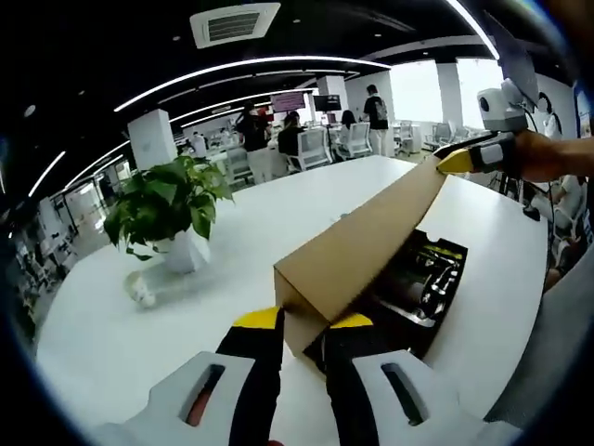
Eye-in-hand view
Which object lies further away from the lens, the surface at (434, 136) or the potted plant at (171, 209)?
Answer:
the surface at (434, 136)
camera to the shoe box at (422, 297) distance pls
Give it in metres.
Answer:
approx. 0.226 metres
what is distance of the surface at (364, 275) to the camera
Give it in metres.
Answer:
approx. 0.095 metres
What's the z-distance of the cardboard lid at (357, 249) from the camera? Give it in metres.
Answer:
approx. 0.108 metres
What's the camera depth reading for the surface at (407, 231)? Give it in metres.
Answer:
approx. 0.120 metres
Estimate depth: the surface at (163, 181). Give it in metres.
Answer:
approx. 0.315 metres
